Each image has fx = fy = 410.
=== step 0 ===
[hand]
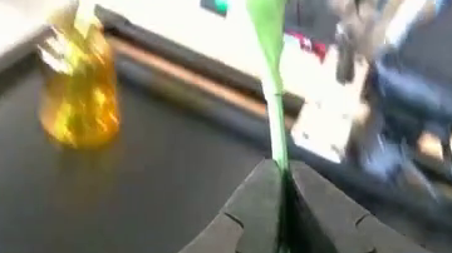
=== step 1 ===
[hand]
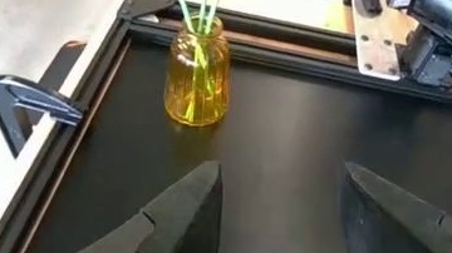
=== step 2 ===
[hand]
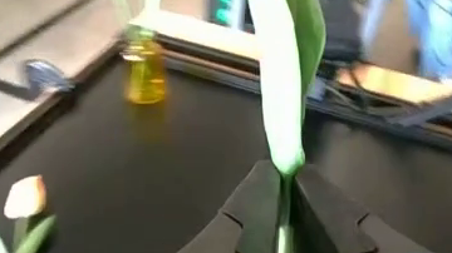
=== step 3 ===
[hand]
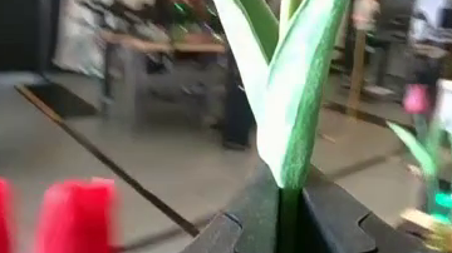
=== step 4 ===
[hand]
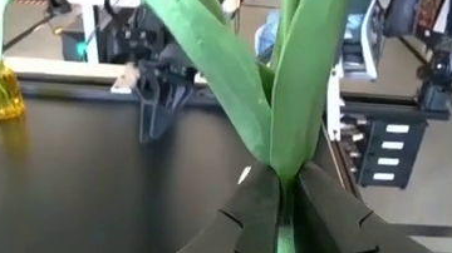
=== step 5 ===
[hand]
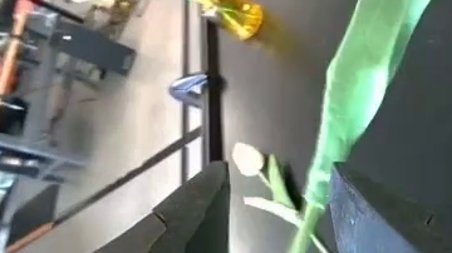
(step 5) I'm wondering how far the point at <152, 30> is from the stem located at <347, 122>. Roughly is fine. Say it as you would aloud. Three thousand five hundred forty-nine millimetres
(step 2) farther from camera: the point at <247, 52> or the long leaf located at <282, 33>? The point at <247, 52>
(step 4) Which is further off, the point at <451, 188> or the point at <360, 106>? The point at <451, 188>
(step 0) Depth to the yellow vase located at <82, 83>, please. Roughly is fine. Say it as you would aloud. Three hundred twenty-eight millimetres
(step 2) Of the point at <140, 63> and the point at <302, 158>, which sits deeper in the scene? The point at <140, 63>
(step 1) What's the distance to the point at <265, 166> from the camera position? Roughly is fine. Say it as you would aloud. Four hundred five millimetres
